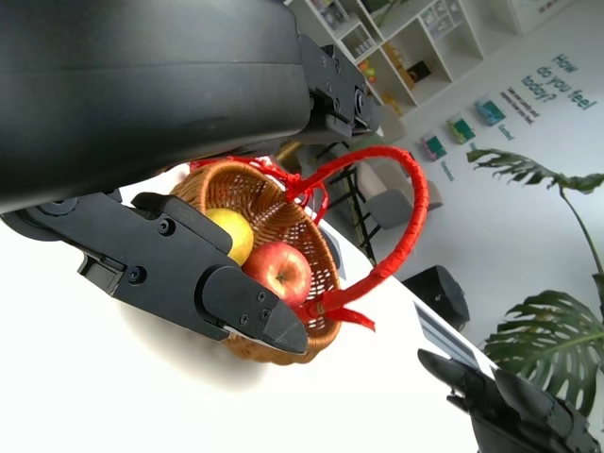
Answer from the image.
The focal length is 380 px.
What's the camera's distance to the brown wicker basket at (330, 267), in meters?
0.392 metres
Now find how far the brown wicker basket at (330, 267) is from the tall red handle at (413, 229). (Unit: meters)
0.180 metres
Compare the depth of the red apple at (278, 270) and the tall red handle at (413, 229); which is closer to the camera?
the tall red handle
